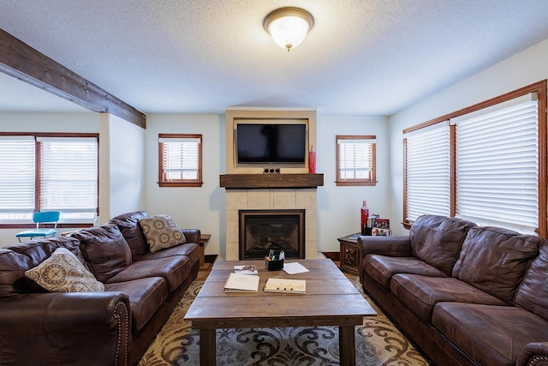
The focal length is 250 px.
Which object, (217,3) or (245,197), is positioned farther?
(245,197)

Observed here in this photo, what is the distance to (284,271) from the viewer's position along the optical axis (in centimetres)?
234

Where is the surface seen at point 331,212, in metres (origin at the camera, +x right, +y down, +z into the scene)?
(1.02, 0.51, 4.41)

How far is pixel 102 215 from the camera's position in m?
3.33

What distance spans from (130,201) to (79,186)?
3.80 feet

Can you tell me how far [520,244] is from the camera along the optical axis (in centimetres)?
189

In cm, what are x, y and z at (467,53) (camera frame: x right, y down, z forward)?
(174, -116, 224)

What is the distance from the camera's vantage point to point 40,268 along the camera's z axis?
1639 millimetres

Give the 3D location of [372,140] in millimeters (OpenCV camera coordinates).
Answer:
(1748, -763, 4465)

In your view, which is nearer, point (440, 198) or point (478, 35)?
point (478, 35)

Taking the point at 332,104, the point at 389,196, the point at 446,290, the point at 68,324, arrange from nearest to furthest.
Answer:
the point at 68,324
the point at 446,290
the point at 332,104
the point at 389,196

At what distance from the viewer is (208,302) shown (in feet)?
5.73

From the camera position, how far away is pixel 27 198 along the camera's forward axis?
4137 millimetres

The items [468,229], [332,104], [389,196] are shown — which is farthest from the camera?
[389,196]

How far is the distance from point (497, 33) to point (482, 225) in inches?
70.8

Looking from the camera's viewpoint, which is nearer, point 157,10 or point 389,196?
point 157,10

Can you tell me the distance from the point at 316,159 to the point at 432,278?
224 centimetres

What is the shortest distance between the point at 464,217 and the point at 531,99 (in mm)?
1318

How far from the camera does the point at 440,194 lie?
3232 millimetres

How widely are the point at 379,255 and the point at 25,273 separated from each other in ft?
10.1

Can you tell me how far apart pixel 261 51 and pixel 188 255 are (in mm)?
2398

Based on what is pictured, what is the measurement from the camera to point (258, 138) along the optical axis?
3.88 metres

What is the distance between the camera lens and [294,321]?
1561mm
